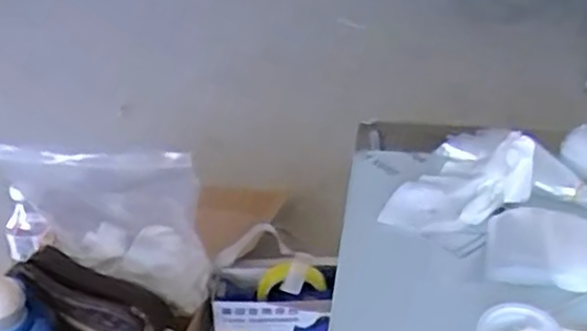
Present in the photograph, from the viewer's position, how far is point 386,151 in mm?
702

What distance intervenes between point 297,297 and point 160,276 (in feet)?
0.652

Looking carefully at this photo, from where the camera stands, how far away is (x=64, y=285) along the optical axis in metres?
0.996

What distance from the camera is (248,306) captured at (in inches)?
42.01

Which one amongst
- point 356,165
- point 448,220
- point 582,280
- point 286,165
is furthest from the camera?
point 286,165

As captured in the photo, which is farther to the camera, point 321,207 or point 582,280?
point 321,207

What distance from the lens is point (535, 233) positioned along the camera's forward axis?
55.1 centimetres

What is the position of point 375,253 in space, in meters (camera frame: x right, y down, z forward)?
(0.068, 0.073, 0.598)

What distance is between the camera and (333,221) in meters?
1.453

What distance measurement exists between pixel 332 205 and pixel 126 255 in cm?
51.9

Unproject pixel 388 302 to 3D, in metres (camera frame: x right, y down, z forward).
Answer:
(0.073, 0.105, 0.561)

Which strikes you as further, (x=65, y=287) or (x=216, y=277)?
(x=216, y=277)

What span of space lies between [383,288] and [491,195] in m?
0.123

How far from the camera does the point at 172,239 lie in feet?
3.427

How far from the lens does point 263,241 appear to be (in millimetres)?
1228

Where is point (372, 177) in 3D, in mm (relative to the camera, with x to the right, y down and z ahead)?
(75, 11, 690)

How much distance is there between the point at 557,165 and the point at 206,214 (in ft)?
3.160

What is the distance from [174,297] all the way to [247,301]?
10.3 centimetres

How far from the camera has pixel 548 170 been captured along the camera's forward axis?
2.126 feet

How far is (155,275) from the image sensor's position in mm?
1060

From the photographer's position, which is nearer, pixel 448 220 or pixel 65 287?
pixel 448 220

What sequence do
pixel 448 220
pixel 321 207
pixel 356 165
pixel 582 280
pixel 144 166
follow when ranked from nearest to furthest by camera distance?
1. pixel 582 280
2. pixel 448 220
3. pixel 356 165
4. pixel 144 166
5. pixel 321 207
